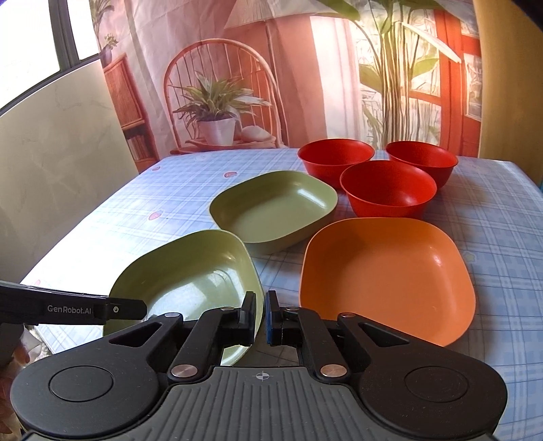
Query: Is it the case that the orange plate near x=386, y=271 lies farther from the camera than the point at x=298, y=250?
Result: No.
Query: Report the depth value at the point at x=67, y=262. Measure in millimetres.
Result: 362 mm, roughly.
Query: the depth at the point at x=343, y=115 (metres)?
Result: 0.536 m or so.
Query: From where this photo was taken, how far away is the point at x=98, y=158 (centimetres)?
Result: 99.4 cm, roughly.
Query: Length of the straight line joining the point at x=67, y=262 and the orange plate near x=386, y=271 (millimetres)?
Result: The distance is about 492 mm.
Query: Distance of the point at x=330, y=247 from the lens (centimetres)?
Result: About 24.0 cm.
